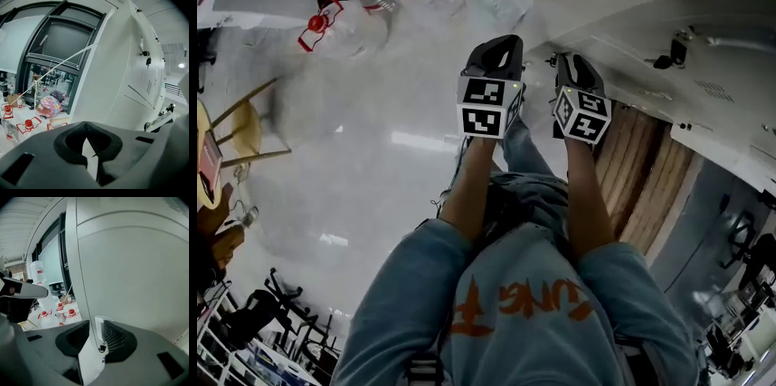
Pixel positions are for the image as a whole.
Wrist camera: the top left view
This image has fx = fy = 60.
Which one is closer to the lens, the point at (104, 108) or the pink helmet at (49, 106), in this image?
the point at (104, 108)
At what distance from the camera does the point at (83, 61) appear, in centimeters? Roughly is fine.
72 cm
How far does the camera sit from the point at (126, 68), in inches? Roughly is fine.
5 in
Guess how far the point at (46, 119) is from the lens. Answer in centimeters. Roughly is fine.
49 cm
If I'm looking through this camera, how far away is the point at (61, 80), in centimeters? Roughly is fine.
85 cm
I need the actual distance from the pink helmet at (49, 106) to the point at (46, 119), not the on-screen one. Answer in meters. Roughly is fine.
0.18 m
